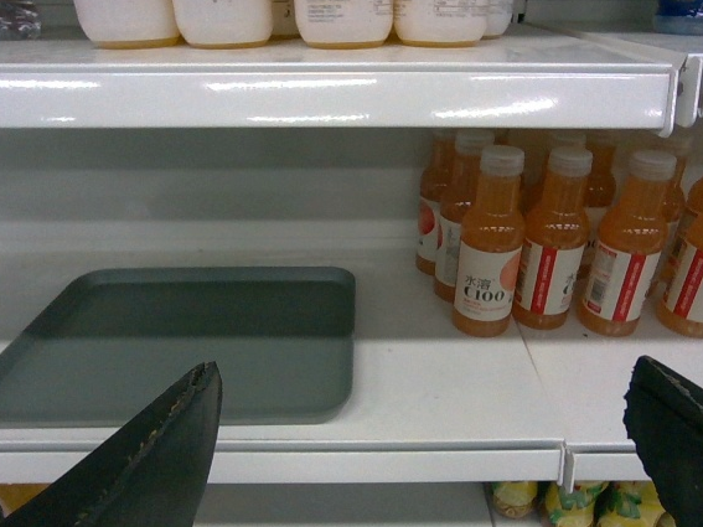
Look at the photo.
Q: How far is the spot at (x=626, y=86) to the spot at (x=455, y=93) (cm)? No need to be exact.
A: Around 10 cm
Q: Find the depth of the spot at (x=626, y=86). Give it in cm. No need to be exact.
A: Around 27 cm
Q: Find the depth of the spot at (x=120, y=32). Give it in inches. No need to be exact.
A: Around 13 in
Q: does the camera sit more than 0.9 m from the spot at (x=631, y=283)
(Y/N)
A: N
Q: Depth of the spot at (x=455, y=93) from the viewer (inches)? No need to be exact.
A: Around 11 in
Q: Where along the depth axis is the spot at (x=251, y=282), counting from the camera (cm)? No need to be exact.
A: Around 64 cm
